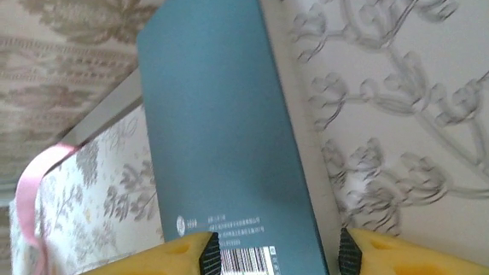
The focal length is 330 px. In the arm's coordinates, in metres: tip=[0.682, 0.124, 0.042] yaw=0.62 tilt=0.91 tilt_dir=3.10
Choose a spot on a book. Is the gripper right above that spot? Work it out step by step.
Book: at (240, 169)
Spot straight below the gripper: (295, 240)
Gap right in the picture: about -0.023 m
Gap up in the picture: about 0.019 m
Picture right, in the arm's axes = (cos(yaw), sin(yaw)) = (cos(0.62), sin(0.62)) = (0.814, 0.581)
Picture up, in the arm's axes = (-sin(yaw), cos(yaw)) = (-0.581, 0.814)
Move = gap right * picture right + gap up * picture up = -0.023 * (0.814, 0.581) + 0.019 * (-0.581, 0.814) = (-0.030, 0.002) m
Goal = tip + move = (0.682, 0.124) + (-0.030, 0.002) = (0.652, 0.126) m
Length of the move = sqrt((-0.030)^2 + 0.002^2) = 0.030 m
Lined up (within 0.02 m)? 0.030 >= 0.02, so no
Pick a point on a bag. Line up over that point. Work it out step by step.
Bag: at (54, 155)
Spot straight below the gripper: (295, 240)
Gap right in the picture: about -0.349 m
Gap up in the picture: about 0.018 m
Picture right, in the arm's axes = (cos(yaw), sin(yaw)) = (cos(0.62), sin(0.62)) = (0.814, 0.581)
Picture up, in the arm's axes = (-sin(yaw), cos(yaw)) = (-0.581, 0.814)
Move = gap right * picture right + gap up * picture up = -0.349 * (0.814, 0.581) + 0.018 * (-0.581, 0.814) = (-0.295, -0.188) m
Goal = tip + move = (0.682, 0.124) + (-0.295, -0.188) = (0.387, -0.064) m
Length of the move = sqrt((-0.295)^2 + (-0.188)^2) = 0.350 m
Lined up before the move (within 0.02 m)? 0.350 >= 0.02, so no
